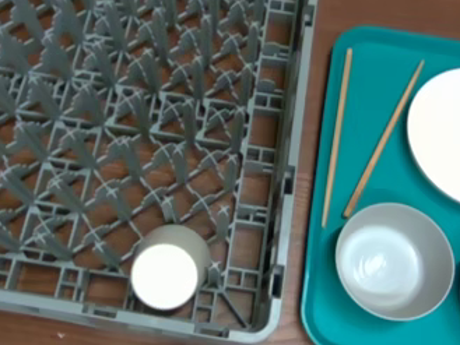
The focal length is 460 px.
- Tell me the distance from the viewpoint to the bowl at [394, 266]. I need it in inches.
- ~19.4 in.
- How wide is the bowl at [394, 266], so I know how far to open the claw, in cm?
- ~11.7 cm.
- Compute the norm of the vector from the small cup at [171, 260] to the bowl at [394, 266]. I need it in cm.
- ~25.6 cm.
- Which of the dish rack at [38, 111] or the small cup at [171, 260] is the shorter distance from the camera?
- The small cup.
